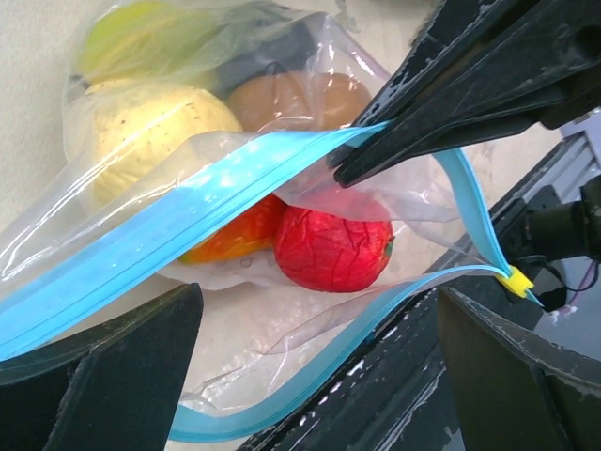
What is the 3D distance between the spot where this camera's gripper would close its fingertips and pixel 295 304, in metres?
0.155

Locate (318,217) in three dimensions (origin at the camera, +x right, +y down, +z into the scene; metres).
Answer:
(0.010, -0.004, 0.217)

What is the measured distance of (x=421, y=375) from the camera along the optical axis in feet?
1.114

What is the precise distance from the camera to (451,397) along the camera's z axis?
1.143 ft

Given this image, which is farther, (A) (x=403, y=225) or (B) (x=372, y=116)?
(A) (x=403, y=225)

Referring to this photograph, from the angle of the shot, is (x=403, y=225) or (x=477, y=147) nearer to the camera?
(x=403, y=225)

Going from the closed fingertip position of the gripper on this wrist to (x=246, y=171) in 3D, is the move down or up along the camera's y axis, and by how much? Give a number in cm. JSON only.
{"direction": "up", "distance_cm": 4.0}

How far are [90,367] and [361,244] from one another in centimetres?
15.3

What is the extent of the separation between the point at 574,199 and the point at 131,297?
1.992 ft

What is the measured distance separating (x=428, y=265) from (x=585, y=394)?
13.22 inches

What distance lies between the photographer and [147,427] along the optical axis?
11.0cm

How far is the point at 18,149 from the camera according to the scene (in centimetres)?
23.3

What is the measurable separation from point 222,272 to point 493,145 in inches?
15.69

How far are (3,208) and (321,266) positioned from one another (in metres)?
0.169

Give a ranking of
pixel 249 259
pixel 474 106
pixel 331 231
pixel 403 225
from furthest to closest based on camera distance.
pixel 403 225 > pixel 249 259 > pixel 331 231 > pixel 474 106

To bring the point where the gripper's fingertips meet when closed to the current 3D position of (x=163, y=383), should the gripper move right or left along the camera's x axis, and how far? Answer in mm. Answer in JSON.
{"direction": "left", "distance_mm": 45}

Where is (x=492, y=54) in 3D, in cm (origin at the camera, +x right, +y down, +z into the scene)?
(4.9, -4.4, 10.0)

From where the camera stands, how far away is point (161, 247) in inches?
4.28

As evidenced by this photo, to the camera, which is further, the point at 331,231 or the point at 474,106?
the point at 331,231

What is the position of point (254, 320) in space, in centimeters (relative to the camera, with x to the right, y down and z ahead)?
(-3.1, 6.5, 28.0)

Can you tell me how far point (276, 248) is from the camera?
0.230 metres

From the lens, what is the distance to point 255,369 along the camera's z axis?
0.898 ft

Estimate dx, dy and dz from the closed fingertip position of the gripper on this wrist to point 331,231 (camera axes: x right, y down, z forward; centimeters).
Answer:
(1.1, -2.2, 6.8)

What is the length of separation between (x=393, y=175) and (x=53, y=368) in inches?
5.44

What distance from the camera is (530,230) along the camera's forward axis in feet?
1.475

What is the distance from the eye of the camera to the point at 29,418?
69 mm

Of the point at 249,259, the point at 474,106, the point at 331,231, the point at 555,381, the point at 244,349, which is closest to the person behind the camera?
the point at 555,381
